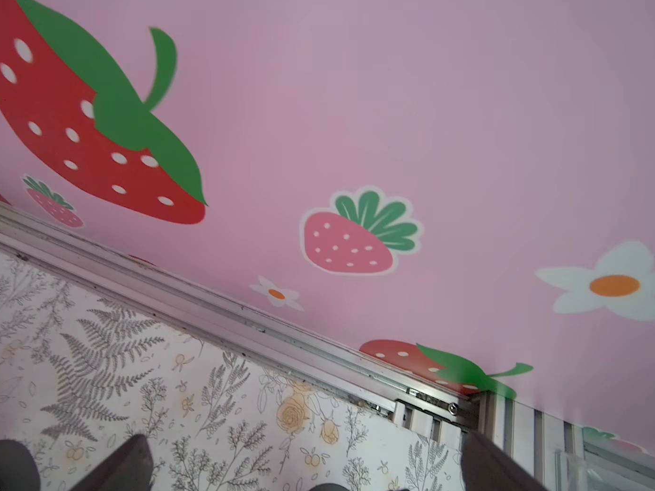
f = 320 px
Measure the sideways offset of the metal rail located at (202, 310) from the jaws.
Left 117 mm.

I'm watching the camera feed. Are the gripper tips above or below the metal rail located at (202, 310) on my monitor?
Below.

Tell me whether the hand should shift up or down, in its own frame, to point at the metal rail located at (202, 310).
Down.

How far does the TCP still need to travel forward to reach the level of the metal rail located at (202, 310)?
250 mm.

